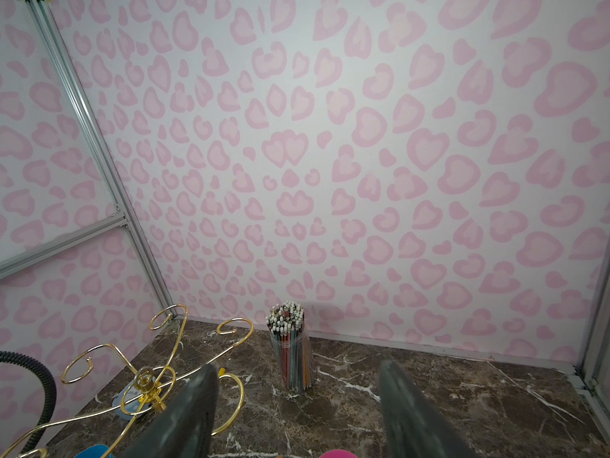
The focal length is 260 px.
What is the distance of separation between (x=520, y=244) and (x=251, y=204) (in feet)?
1.982

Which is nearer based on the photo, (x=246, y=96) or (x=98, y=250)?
(x=246, y=96)

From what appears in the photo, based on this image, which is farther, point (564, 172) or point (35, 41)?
point (35, 41)

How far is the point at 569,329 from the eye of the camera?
54.7cm

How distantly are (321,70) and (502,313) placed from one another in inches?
24.61

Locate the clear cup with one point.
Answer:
(291, 357)

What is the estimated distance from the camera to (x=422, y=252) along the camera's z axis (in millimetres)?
589

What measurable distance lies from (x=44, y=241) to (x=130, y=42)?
21.06 inches

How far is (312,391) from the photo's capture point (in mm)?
596

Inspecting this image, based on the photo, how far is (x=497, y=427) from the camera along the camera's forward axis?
0.474 m

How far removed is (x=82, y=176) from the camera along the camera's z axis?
74.3 cm

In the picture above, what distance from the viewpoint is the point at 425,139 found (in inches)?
19.96

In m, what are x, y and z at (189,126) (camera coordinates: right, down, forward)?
(-0.310, -0.255, 0.673)

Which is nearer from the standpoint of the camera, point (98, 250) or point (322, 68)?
point (322, 68)

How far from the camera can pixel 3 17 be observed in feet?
1.976

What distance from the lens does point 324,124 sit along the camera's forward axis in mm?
562

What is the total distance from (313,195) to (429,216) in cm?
26.1

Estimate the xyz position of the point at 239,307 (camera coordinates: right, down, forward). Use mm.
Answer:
(-224, 250, 859)
